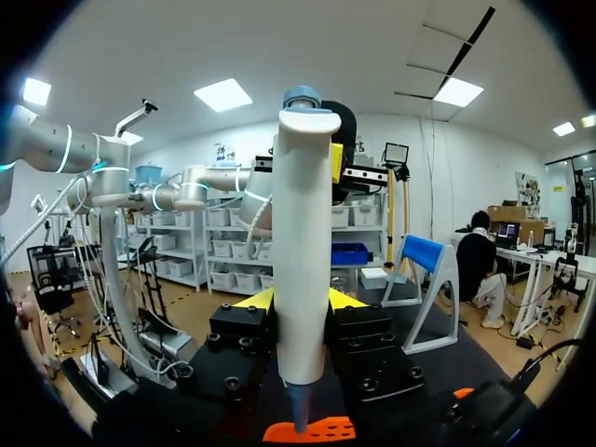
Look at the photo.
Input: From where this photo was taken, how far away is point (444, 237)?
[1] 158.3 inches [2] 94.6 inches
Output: [2] 94.6 inches
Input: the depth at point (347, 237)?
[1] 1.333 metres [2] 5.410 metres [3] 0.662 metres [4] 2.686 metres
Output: [4] 2.686 metres
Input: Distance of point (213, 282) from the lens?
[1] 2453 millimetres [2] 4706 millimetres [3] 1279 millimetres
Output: [1] 2453 millimetres
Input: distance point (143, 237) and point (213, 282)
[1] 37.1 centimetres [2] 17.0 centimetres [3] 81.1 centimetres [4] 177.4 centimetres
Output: [4] 177.4 centimetres
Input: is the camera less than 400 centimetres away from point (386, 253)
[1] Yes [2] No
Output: [1] Yes
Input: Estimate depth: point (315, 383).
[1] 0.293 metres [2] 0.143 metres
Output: [1] 0.293 metres
